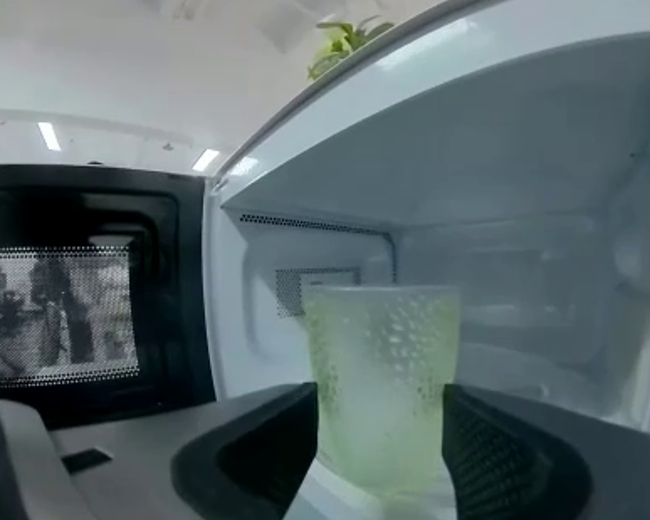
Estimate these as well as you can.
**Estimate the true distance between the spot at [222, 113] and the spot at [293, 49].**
around 122.4 cm

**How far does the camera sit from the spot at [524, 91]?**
around 5.4 cm

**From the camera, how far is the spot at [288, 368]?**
around 25.6 cm

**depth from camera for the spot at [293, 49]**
around 259.3 cm

